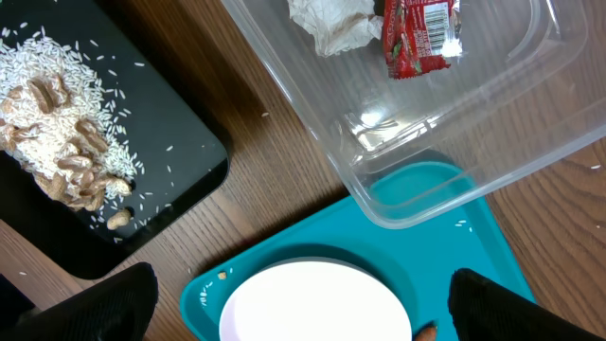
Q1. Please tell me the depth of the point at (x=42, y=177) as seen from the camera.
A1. About 262 millimetres

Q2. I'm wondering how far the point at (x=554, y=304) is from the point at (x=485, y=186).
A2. About 251 millimetres

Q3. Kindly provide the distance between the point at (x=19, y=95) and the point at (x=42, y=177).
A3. About 69 millimetres

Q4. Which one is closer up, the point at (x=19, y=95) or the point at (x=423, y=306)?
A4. The point at (x=19, y=95)

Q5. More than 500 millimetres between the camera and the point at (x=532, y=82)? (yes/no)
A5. No

